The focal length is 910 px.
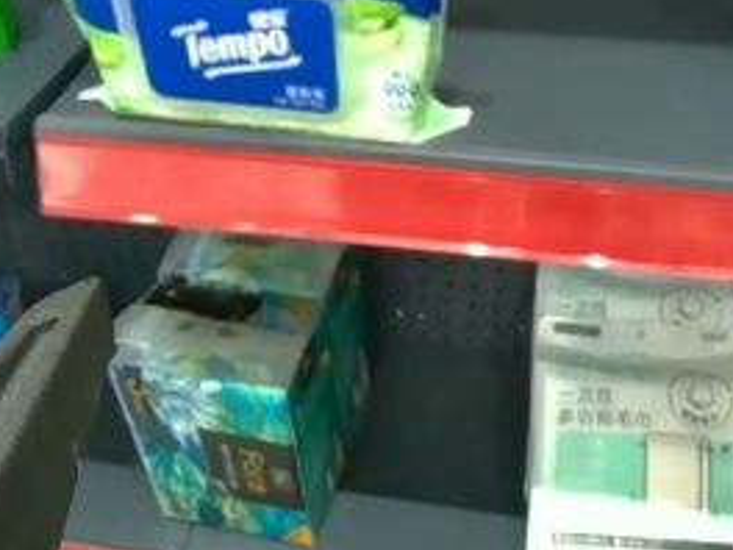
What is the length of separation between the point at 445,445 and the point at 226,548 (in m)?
0.210

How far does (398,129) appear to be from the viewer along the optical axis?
44.1cm

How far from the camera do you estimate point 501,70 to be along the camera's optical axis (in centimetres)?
50.2

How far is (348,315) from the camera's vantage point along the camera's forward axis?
2.448 ft

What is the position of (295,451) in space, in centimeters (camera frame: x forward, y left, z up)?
(63.6, 4.7, -12.4)

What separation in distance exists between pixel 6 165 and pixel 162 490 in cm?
32.0

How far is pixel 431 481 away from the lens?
2.505 feet

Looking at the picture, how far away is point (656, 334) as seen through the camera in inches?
28.70

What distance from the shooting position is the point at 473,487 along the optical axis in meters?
0.758

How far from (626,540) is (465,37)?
37.9 centimetres

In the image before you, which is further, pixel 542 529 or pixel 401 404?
pixel 401 404

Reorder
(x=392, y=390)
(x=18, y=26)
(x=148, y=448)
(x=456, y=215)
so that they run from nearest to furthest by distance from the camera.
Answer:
(x=456, y=215) < (x=18, y=26) < (x=148, y=448) < (x=392, y=390)

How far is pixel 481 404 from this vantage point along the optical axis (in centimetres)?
82.9

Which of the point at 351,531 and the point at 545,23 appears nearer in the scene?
the point at 545,23

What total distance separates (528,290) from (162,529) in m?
0.374

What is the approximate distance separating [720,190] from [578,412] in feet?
1.043

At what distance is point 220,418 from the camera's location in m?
0.630

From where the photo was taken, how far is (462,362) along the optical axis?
86.7cm

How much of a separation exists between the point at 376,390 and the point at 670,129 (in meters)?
0.451

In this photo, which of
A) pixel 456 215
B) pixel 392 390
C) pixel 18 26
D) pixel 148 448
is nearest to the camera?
pixel 456 215

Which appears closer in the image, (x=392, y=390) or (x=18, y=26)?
(x=18, y=26)

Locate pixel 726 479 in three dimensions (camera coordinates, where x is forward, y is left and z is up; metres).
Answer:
(0.668, -0.274, -0.154)

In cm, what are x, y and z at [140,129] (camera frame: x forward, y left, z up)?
(46.0, 10.9, 7.0)
